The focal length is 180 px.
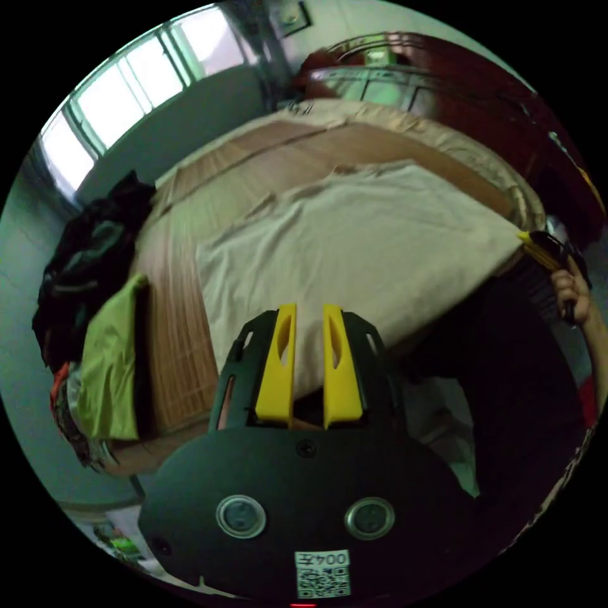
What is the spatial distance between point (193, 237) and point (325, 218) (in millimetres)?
443

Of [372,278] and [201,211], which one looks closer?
[372,278]

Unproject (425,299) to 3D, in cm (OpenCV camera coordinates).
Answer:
(20.1, -2.1, 26.7)

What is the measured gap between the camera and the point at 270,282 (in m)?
0.34

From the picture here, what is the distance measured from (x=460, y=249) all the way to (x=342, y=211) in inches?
10.86

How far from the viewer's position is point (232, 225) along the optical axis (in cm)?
44.8

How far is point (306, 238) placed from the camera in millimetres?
366

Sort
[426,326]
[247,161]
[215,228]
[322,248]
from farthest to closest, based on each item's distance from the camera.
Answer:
[247,161] > [215,228] > [322,248] > [426,326]

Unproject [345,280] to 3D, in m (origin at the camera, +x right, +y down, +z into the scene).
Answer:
(0.066, -0.055, 0.309)

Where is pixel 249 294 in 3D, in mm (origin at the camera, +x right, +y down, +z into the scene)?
(-115, -34, 346)

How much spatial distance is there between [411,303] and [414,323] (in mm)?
34

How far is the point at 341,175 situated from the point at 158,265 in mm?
689

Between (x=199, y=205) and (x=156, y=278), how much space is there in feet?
1.15

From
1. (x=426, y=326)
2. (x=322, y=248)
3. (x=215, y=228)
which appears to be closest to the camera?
(x=426, y=326)

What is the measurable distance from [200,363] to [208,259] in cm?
26.2

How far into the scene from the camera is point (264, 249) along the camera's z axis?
1.252 ft

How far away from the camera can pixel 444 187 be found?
348 mm

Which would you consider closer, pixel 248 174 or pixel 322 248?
pixel 322 248

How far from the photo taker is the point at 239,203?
0.51 metres

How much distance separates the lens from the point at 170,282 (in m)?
0.45

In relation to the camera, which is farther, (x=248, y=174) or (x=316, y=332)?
(x=248, y=174)

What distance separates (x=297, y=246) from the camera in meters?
0.36

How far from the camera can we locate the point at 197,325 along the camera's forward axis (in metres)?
0.36
